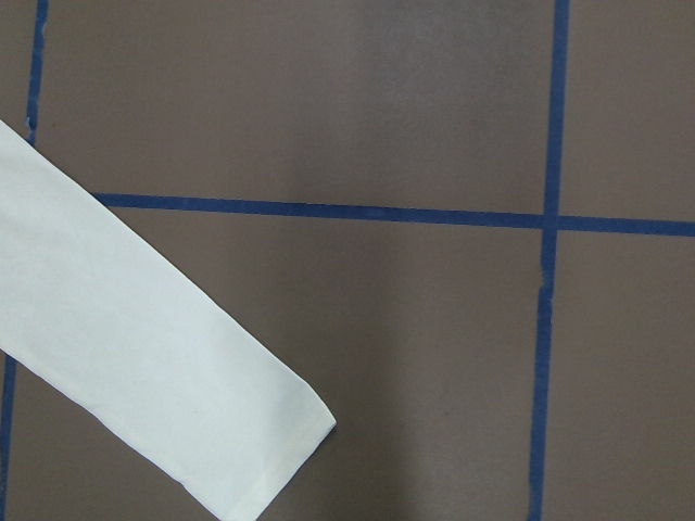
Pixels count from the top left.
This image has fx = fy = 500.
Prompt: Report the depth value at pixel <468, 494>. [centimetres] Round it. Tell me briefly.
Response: The distance between the lens and pixel <468, 494> is 35 cm.

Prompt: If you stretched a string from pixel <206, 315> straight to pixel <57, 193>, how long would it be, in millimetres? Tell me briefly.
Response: The segment joining pixel <206, 315> and pixel <57, 193> has a length of 156 mm.

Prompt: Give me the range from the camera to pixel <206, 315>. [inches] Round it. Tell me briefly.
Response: Looking through the camera, pixel <206, 315> is about 15 in away.

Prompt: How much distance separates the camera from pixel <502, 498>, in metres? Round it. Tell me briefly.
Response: The distance between the lens and pixel <502, 498> is 0.35 m.

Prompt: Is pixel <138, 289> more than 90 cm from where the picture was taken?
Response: no

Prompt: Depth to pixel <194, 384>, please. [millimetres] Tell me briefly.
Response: In this image, the depth of pixel <194, 384> is roughly 378 mm.

